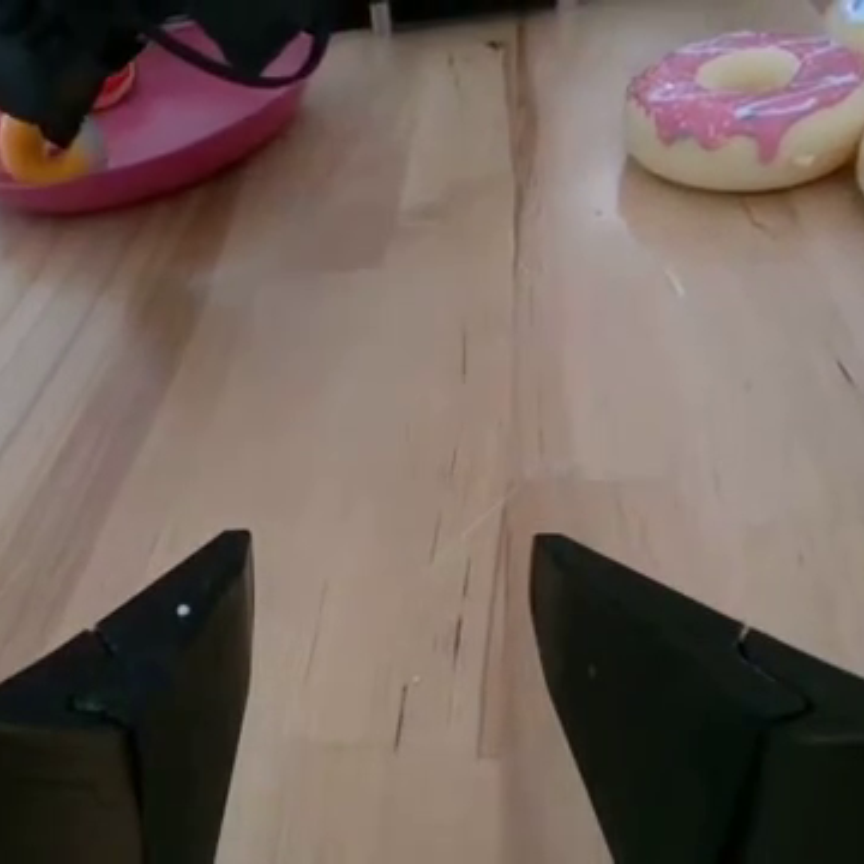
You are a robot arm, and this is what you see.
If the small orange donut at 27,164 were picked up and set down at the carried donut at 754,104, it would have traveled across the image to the right.
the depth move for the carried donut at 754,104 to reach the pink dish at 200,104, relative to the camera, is farther
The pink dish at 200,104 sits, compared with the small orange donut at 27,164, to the right in the photo.
